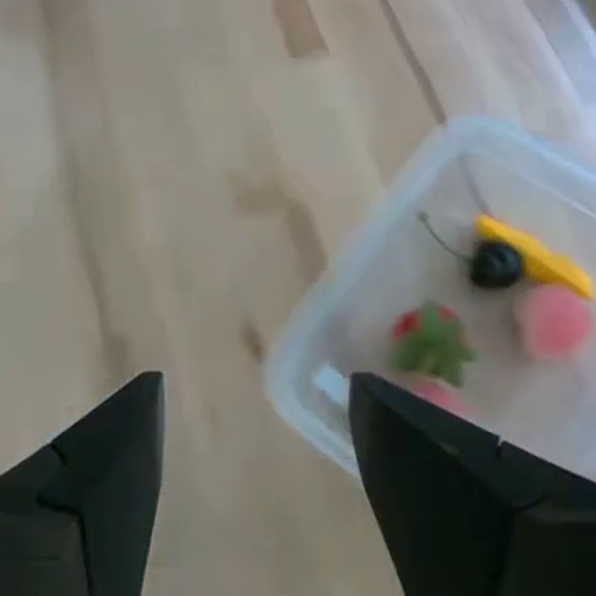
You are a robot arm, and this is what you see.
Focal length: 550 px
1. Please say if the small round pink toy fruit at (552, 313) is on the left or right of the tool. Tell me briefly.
It's right for the small round pink toy fruit at (552, 313).
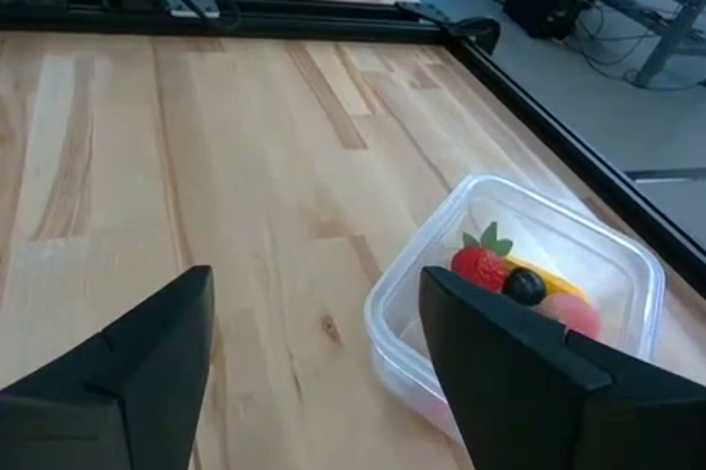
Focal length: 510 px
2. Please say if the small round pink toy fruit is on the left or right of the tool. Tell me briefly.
It's right for the small round pink toy fruit.
